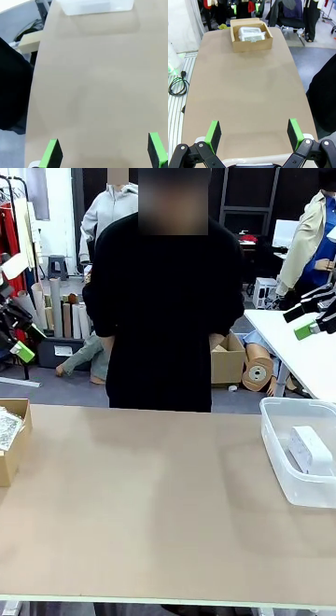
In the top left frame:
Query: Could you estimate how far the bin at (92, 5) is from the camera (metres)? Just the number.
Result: 0.592
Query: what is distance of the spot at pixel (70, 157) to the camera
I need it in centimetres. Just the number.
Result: 41.5
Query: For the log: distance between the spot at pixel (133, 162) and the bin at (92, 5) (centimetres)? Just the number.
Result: 57.7
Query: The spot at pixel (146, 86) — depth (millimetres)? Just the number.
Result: 460
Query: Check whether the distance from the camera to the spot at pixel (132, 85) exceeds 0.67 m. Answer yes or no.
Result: No
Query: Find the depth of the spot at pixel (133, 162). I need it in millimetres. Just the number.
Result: 376
